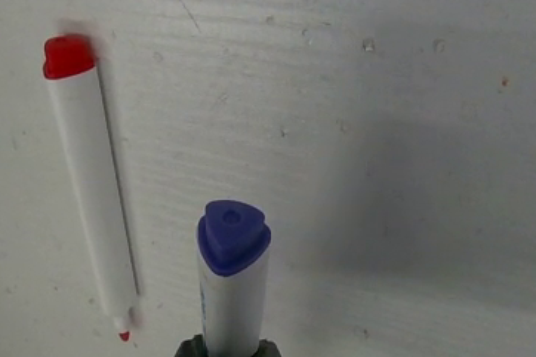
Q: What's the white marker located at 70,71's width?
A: approx. 1.2 centimeters
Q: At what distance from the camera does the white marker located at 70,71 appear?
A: approx. 14.0 centimeters
